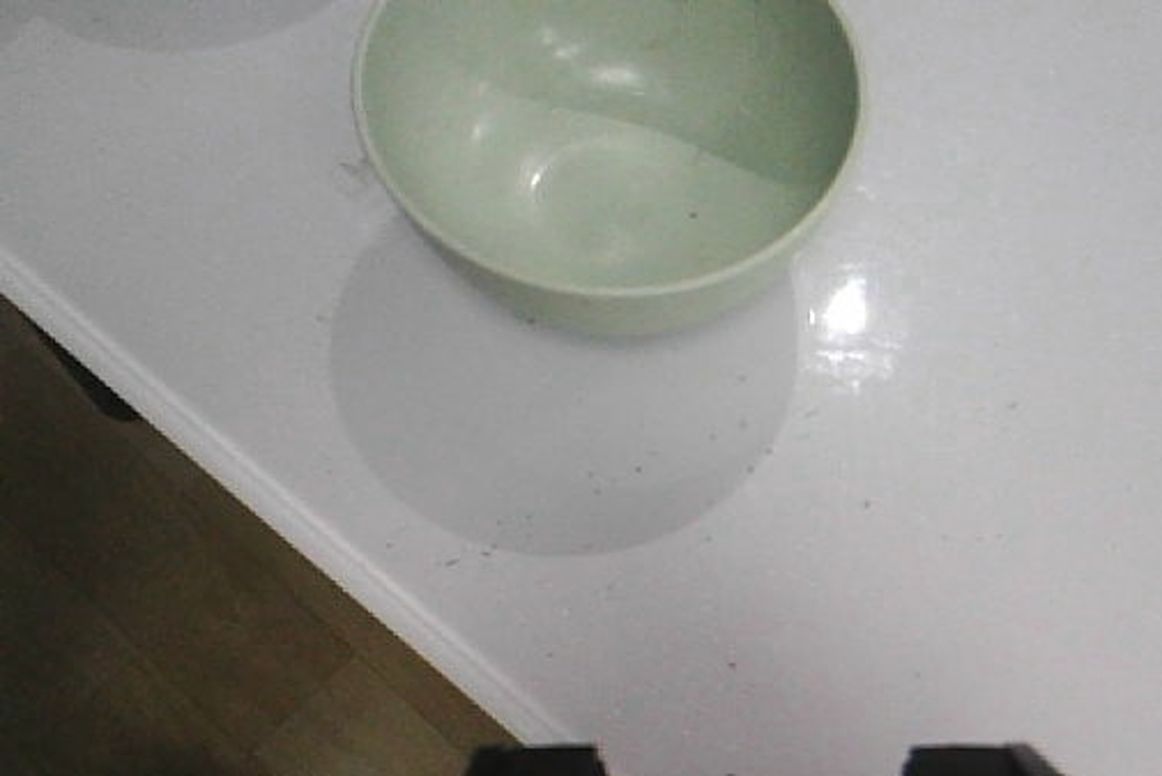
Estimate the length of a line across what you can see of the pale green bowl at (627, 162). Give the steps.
Physical size ≈ 12.1 cm
Opposite edges: (376, 166), (843, 166)
Apparent size = 843 - 376 = 467 px
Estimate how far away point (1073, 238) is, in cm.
36.7
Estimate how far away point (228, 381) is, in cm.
32.7
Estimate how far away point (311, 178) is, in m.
0.355
